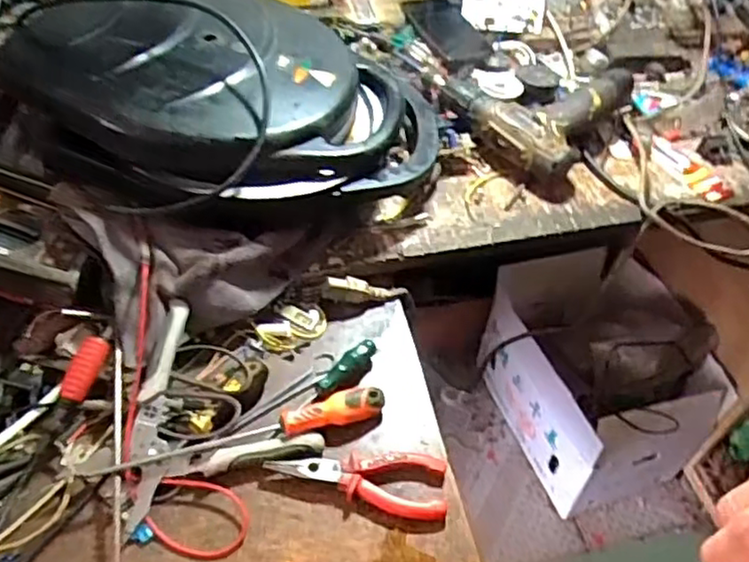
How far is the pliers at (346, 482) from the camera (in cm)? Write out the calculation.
Edges: (264, 467), (447, 467)
Actual span across the line of sight ≈ 15.0 cm
Apparent span = 447 - 264 = 183 px
Focal length ≈ 670 px
Depth = focal length · actual span / apparent span = 670 · 15.0 / 183 = 54.9 cm
